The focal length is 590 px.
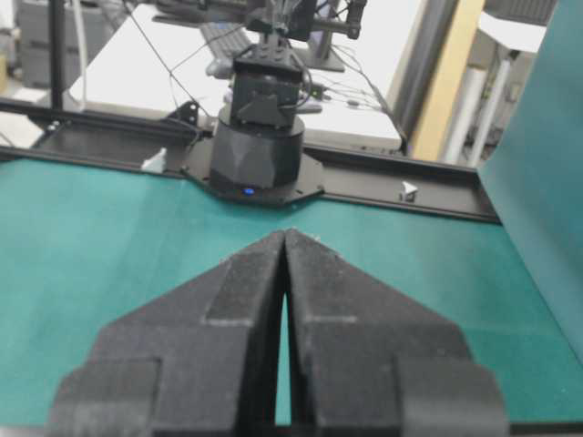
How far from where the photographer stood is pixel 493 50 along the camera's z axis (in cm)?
185.2

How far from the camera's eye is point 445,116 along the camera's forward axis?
1.817 metres

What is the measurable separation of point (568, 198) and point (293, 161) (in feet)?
1.067

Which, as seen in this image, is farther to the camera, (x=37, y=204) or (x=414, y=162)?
(x=414, y=162)

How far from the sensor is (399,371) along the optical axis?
71 millimetres

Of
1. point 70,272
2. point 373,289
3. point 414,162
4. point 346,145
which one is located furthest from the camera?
point 346,145

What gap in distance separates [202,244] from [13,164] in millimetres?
261

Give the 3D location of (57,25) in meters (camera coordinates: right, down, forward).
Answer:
(-0.318, -0.280, 0.817)

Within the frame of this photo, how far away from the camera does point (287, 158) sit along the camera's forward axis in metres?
0.745

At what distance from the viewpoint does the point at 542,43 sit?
800mm

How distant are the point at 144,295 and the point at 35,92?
2239 millimetres

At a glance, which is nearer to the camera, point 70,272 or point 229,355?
point 229,355

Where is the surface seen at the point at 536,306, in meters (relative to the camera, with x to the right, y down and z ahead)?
(0.283, 0.090, 0.677)

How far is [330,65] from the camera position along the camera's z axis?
51.44 inches

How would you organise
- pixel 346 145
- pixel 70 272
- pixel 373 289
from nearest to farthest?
1. pixel 373 289
2. pixel 70 272
3. pixel 346 145

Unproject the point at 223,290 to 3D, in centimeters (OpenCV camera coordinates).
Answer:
(-1.0, 1.0, 9.6)

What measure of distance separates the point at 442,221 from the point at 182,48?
0.788m

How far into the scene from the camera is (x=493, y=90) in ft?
5.441

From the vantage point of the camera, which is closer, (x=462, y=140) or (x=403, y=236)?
(x=403, y=236)

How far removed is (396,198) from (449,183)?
11.8 centimetres

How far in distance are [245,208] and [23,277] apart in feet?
0.907

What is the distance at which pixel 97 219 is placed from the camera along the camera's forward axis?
658 mm

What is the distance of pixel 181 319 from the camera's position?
0.268 ft
